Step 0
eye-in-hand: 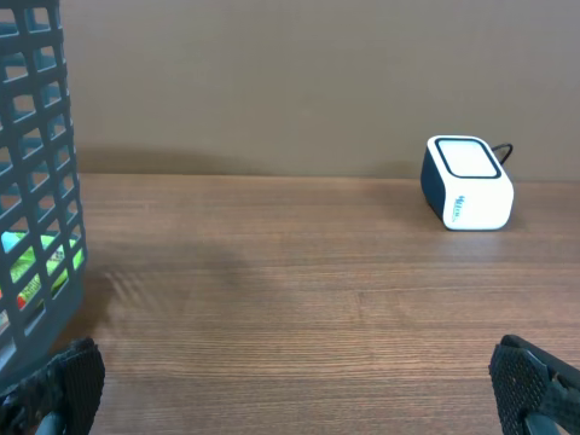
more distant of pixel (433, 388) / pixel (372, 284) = pixel (372, 284)
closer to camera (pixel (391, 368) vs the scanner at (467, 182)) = pixel (391, 368)
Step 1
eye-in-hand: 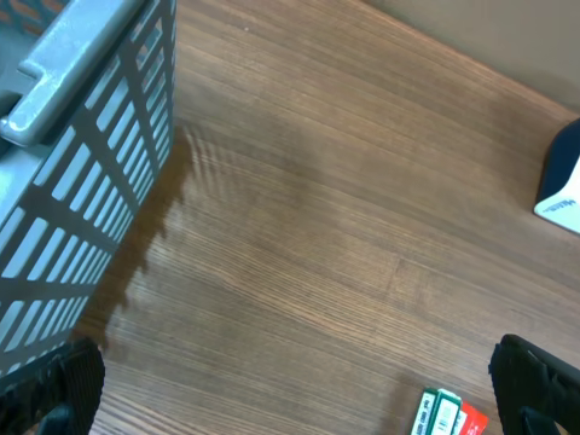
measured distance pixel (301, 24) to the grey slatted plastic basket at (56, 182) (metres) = 0.384
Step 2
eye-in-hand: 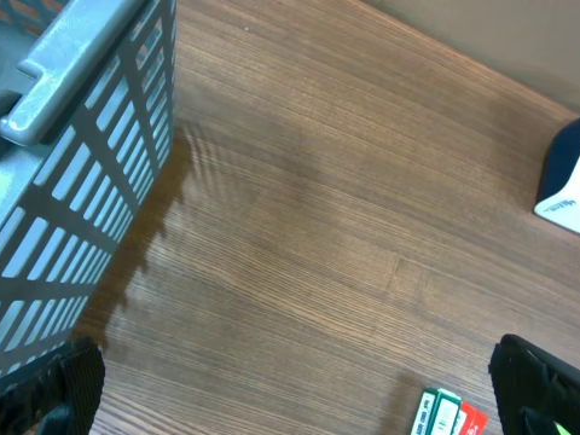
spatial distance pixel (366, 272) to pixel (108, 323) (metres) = 0.252
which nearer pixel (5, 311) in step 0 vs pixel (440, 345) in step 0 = pixel (5, 311) in step 0
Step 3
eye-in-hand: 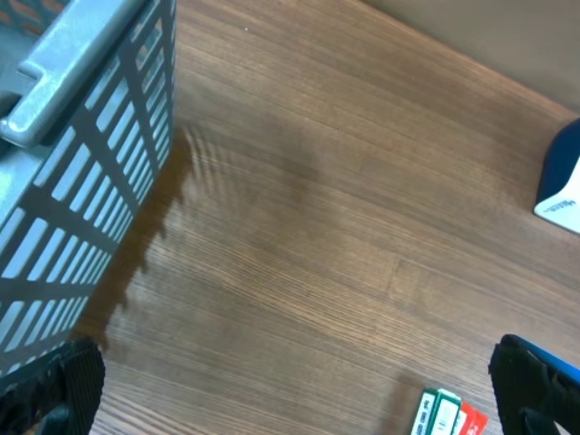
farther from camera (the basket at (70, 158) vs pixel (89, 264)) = pixel (89, 264)
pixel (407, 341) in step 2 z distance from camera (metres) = 0.394
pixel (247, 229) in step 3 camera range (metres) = 0.392
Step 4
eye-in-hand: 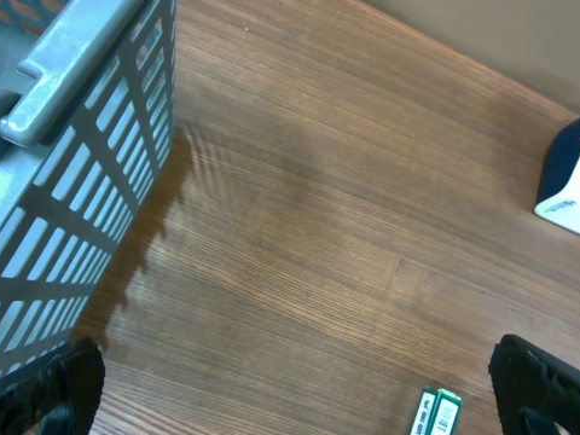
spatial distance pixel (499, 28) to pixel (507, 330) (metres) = 0.341
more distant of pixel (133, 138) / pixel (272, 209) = pixel (272, 209)
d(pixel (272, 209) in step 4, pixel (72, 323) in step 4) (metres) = 0.200
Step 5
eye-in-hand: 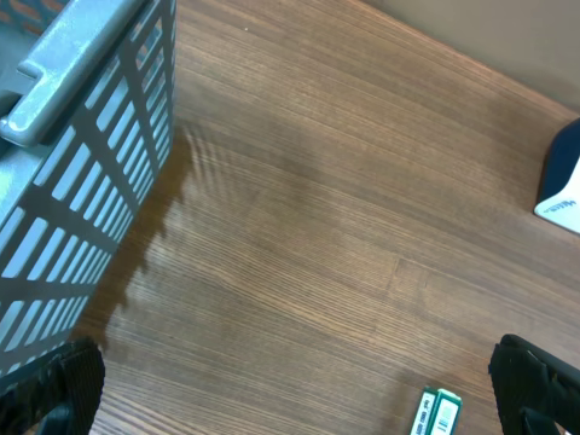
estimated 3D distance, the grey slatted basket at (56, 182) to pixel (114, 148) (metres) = 0.056
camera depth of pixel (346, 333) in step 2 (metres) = 0.387
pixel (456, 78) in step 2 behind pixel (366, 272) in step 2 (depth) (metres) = 0.073
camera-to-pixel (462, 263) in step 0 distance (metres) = 0.432
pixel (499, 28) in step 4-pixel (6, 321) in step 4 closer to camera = pixel (6, 321) in step 4
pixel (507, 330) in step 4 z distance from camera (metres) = 0.415
